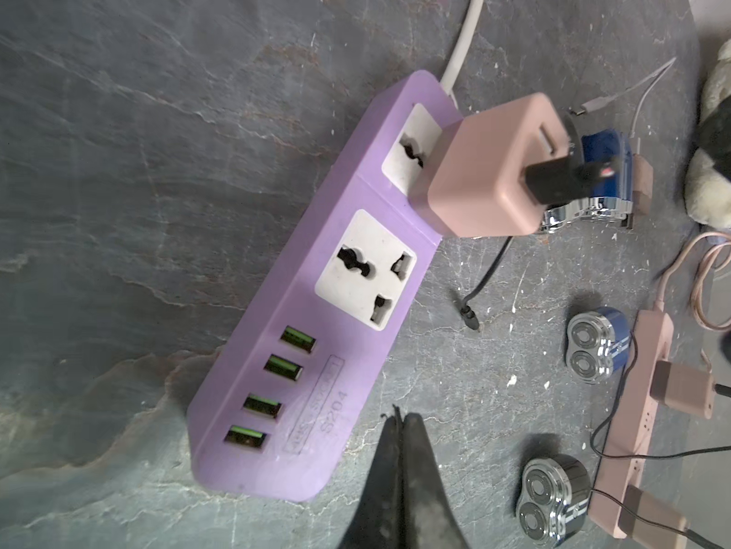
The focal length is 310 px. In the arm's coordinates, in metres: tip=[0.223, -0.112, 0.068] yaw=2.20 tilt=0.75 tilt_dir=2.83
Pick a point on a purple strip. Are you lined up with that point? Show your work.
Purple strip: at (297, 380)
Spot straight below the gripper: (359, 400)
Error right in the image ≈ -0.023 m
Error up in the image ≈ 0.013 m
Image right, in the arm's axes = (cos(yaw), sin(yaw)) = (cos(2.20), sin(2.20)) = (-0.589, 0.808)
Image up, in the arm's axes = (-sin(yaw), cos(yaw)) = (-0.808, -0.589)
Move = error right · image right + error up · image up = -0.023 · (-0.589, 0.808) + 0.013 · (-0.808, -0.589) = (0.003, -0.026) m
New position = tip + move = (0.223, -0.112) + (0.003, -0.026) = (0.226, -0.138) m
Distance to move = √(0.003² + (-0.026)²) = 0.026 m
Lined up (within 0.02 m)? 0.026 ≥ 0.02, so no
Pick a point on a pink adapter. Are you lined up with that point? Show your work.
Pink adapter: at (482, 174)
Spot straight below the gripper: (359, 400)
Error right in the image ≈ 0.022 m
Error up in the image ≈ 0.076 m
Image right, in the arm's axes = (cos(yaw), sin(yaw)) = (cos(2.20), sin(2.20)) = (-0.589, 0.808)
Image up, in the arm's axes = (-sin(yaw), cos(yaw)) = (-0.808, -0.589)
Move = error right · image right + error up · image up = 0.022 · (-0.589, 0.808) + 0.076 · (-0.808, -0.589) = (-0.074, -0.027) m
New position = tip + move = (0.223, -0.112) + (-0.074, -0.027) = (0.149, -0.139) m
Distance to move = √((-0.074)² + (-0.027)²) = 0.079 m
Lined up (within 0.02 m)? 0.079 ≥ 0.02, so no
